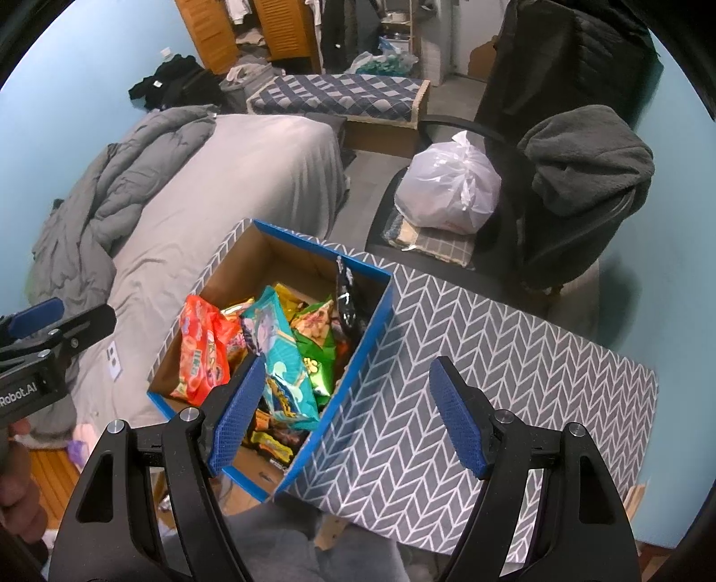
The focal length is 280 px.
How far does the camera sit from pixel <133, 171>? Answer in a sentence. It's roughly 92.5 centimetres from the lens.
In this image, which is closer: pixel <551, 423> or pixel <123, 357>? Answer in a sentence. Pretty sure it's pixel <551, 423>.
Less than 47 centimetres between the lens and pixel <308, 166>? no
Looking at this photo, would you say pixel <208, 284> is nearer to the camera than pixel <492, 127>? yes
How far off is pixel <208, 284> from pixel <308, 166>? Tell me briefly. Best guess: 84.6 centimetres.
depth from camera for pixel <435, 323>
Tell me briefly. Depth: 38.9 centimetres.
